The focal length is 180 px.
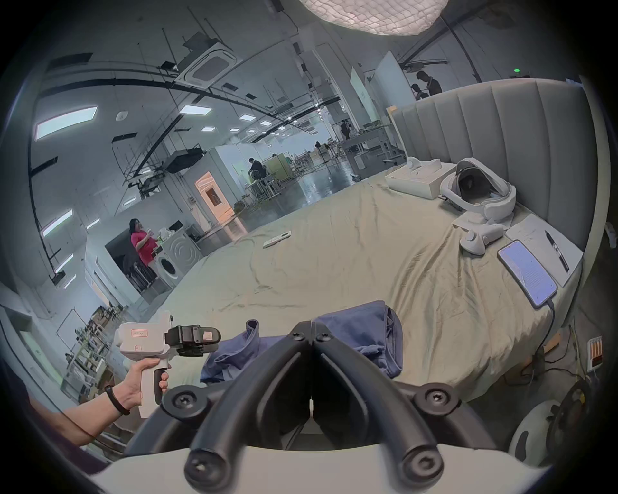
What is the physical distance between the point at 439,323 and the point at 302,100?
801.2 centimetres

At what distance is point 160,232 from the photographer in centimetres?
249.9

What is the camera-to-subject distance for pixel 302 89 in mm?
5432

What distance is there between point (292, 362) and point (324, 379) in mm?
22

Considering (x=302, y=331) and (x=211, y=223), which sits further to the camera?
(x=211, y=223)

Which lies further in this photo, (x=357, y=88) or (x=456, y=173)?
(x=357, y=88)

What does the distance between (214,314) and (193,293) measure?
0.426m

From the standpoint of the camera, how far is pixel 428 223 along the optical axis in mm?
463

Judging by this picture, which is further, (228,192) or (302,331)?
(228,192)

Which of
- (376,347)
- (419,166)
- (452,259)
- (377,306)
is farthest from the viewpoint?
(419,166)

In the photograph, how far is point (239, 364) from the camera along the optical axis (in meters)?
0.289

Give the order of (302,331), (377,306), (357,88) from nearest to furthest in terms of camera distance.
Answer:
(302,331) < (377,306) < (357,88)

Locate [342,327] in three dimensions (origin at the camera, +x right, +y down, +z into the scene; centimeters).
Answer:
(6.0, 14.1, 29.8)

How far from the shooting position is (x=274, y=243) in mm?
902

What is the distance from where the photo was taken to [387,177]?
76.5cm

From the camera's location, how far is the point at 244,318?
502mm

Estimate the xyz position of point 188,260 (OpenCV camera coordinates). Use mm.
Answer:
(-2022, 214, 2652)

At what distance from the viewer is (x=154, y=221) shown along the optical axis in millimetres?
5491

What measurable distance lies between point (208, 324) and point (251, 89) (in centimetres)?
835.7

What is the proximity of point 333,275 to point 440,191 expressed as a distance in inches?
17.79

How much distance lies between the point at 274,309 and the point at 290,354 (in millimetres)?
437

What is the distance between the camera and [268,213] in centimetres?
436.7

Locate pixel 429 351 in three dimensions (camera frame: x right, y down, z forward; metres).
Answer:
(0.189, 0.163, 0.216)
